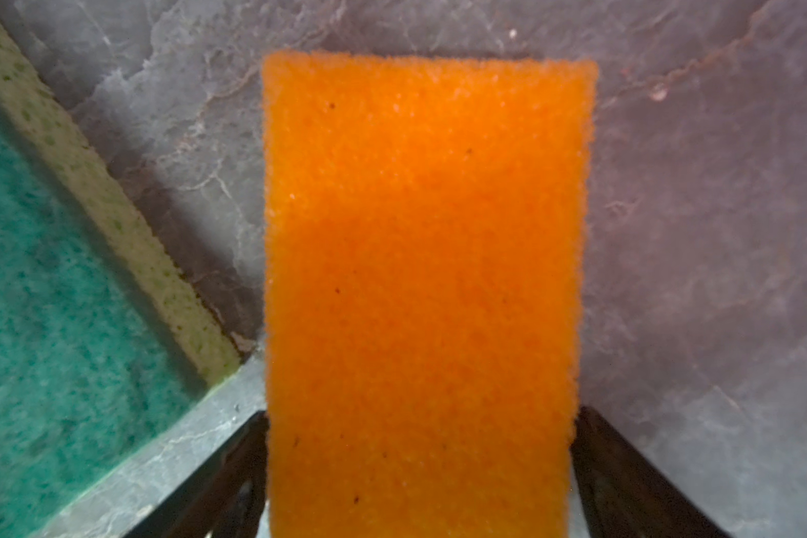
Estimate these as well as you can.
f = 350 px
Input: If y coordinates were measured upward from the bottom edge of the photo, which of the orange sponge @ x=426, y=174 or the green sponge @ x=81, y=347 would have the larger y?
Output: the orange sponge
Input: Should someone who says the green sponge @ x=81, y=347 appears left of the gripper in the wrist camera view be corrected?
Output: no
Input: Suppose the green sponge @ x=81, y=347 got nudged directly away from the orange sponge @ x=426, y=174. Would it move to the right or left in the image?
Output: left
